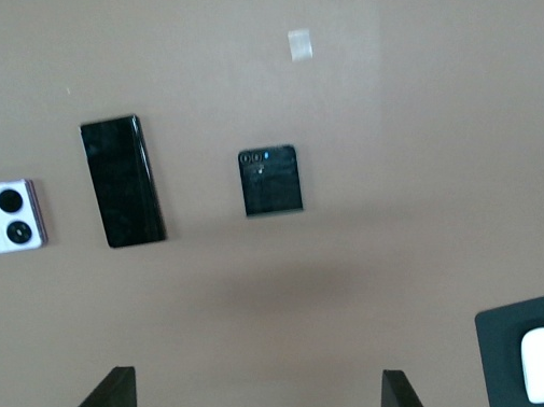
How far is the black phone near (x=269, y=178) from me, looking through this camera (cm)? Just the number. 50.7
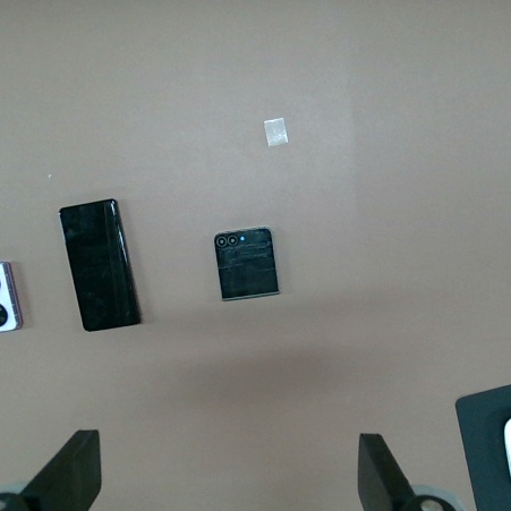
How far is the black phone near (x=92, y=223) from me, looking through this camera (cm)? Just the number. 53.1
